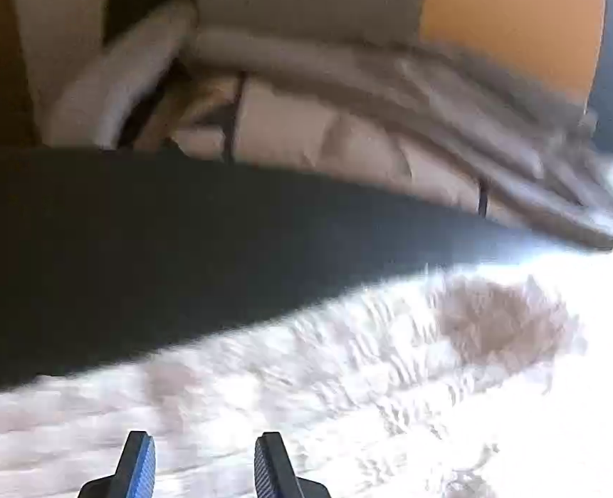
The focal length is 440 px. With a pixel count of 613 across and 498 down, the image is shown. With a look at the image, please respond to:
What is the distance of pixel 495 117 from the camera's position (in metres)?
0.651

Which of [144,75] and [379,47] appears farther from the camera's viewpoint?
[379,47]

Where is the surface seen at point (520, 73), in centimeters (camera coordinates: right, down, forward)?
(41.0, -33.4, 70.5)

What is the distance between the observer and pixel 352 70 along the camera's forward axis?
2.083 feet

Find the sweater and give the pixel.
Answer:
(533, 436)

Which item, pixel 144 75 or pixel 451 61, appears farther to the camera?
pixel 451 61

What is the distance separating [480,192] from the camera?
568 mm

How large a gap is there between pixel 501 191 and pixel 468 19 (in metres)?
0.388

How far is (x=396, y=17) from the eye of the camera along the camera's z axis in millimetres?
733

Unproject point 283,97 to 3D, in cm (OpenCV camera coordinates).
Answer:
(-2.4, -21.5, 60.2)

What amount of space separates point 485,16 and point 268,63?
453mm

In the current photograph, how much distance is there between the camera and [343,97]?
0.618 metres

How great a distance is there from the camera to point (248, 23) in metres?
0.745

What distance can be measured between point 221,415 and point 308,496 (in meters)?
0.090

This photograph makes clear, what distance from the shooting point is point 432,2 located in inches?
28.27

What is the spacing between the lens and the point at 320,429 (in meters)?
0.178

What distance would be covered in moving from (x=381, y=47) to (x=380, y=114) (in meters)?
0.174
